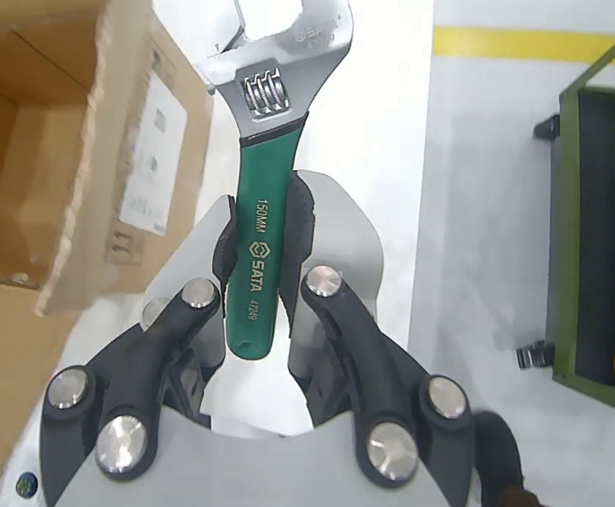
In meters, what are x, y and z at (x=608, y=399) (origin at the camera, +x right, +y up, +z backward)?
(0.477, -0.234, -0.625)

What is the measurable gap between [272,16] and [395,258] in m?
0.328

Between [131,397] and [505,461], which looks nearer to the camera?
[131,397]

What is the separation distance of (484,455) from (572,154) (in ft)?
2.296

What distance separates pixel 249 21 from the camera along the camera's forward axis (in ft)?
1.353

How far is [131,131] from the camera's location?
0.246m

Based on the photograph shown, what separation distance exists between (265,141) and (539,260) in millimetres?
1024

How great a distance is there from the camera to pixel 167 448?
0.061 metres

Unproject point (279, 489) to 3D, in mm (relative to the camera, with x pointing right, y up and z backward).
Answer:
(-5, -37, -59)

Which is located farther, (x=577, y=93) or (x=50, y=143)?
(x=577, y=93)

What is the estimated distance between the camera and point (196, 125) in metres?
0.355

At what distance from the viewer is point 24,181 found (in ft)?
1.390

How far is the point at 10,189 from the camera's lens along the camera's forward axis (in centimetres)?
42.4

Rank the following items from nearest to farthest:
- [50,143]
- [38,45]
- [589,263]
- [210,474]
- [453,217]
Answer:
[210,474], [38,45], [50,143], [589,263], [453,217]

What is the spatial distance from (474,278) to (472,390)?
264mm

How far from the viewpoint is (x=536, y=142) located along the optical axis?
97.5 centimetres

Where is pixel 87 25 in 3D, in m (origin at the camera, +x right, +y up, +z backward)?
(-0.197, 0.200, -0.272)

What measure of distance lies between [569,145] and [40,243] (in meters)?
1.058

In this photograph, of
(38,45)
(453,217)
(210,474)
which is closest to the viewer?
(210,474)

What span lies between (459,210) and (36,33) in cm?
95.2

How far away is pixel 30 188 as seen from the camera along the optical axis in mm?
422

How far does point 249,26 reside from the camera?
16.21 inches
